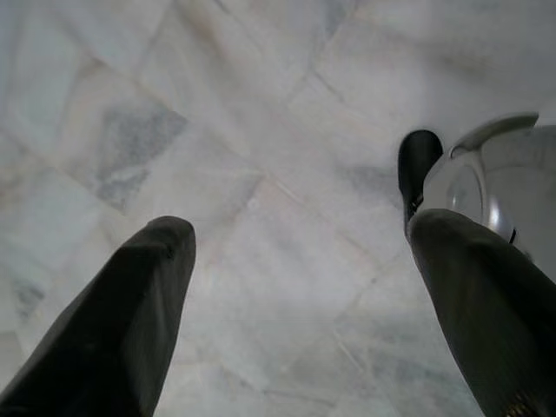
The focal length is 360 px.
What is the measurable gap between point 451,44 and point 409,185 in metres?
0.221

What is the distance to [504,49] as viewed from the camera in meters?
0.519

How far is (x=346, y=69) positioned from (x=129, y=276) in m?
0.579

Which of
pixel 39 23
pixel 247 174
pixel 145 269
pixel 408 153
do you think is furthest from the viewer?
pixel 39 23

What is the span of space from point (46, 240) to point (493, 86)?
95.2 cm

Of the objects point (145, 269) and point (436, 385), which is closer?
point (145, 269)

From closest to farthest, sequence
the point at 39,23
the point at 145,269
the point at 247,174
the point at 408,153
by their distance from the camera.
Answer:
1. the point at 145,269
2. the point at 408,153
3. the point at 247,174
4. the point at 39,23

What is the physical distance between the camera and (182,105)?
2.145 ft

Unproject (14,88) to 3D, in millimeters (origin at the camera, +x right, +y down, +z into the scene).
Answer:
(-603, -272, 798)

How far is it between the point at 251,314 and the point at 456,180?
0.520 metres

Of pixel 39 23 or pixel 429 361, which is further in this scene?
pixel 39 23

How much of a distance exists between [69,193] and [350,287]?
2.077 feet

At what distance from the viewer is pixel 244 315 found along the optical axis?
2.291ft

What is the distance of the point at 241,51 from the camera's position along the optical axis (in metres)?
0.612

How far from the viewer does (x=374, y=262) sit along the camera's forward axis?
61.8 centimetres

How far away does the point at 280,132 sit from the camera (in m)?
0.619

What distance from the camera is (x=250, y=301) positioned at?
68.9 centimetres

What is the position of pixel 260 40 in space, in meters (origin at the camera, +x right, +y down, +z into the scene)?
(-0.035, -0.286, 0.601)

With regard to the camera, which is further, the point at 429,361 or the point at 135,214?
the point at 135,214

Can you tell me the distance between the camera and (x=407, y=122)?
1.863 feet

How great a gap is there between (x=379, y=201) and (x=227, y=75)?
0.346 m

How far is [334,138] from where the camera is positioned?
599 millimetres

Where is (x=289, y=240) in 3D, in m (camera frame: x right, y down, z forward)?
(0.016, 0.058, 0.649)
